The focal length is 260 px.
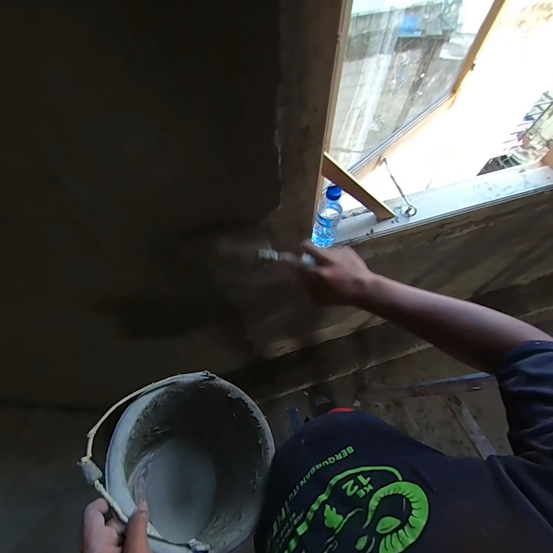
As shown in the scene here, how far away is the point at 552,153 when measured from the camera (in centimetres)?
74.6

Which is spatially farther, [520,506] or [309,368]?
[309,368]

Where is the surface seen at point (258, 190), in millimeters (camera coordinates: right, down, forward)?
(-28, -131, 399)

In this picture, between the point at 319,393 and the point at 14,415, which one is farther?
the point at 319,393

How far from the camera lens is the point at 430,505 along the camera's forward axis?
232mm

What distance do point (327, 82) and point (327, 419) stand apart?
0.54m

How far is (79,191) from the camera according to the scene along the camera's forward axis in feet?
1.05

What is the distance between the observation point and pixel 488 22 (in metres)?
0.67

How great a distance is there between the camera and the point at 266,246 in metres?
0.48

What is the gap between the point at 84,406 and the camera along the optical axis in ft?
3.40

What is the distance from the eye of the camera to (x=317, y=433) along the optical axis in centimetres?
45.5

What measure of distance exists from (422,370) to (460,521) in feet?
4.73

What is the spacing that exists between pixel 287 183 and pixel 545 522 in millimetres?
440

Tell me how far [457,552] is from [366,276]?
0.32 metres

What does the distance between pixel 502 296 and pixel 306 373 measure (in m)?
1.25

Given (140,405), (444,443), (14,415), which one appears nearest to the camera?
(140,405)

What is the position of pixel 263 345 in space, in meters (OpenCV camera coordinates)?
(-0.055, 0.288, 1.100)

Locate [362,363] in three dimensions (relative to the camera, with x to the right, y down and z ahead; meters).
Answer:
(0.464, 0.467, 1.409)

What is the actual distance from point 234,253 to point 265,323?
1.694ft

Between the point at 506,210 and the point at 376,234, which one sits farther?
the point at 506,210

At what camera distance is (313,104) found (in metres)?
0.33

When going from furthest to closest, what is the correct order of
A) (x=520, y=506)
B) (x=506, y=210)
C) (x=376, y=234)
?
(x=506, y=210), (x=376, y=234), (x=520, y=506)

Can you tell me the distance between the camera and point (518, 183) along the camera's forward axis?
713 millimetres
